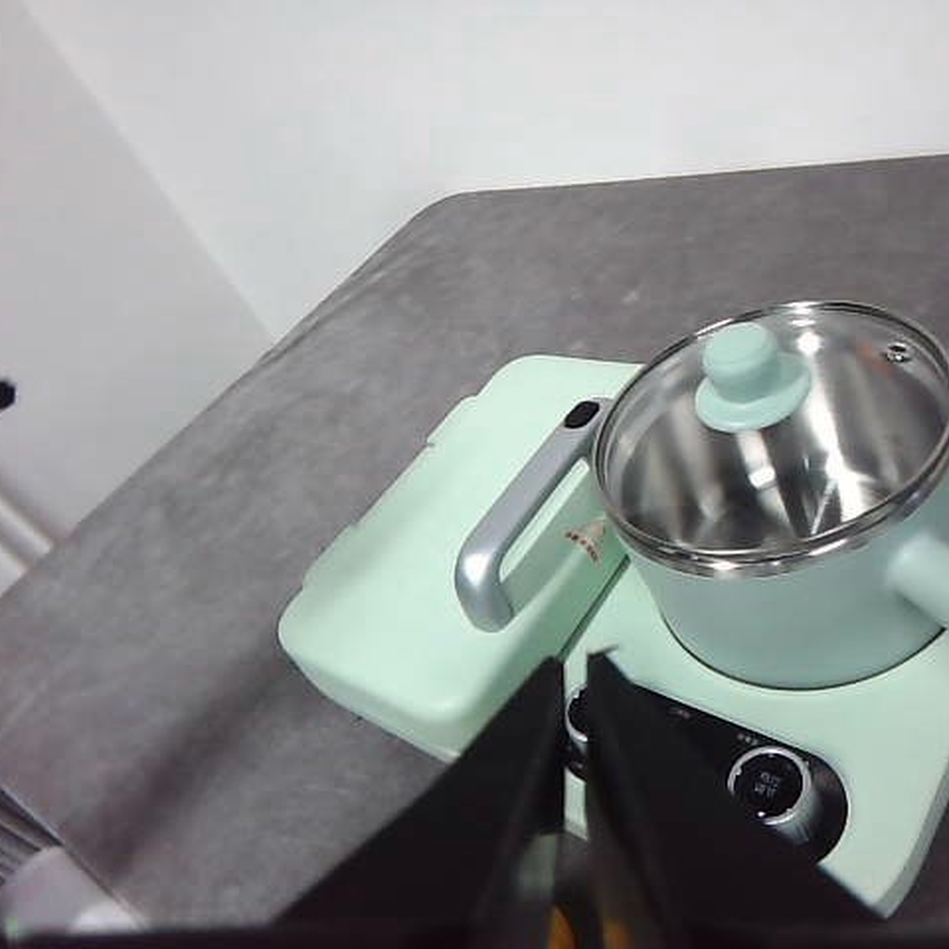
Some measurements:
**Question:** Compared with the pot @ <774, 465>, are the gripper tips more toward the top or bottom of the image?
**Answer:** Bottom.

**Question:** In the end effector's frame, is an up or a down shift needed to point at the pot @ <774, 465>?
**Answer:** Down.

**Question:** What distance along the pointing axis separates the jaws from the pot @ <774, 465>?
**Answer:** Around 24.0 centimetres.

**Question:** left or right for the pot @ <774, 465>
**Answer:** Right.

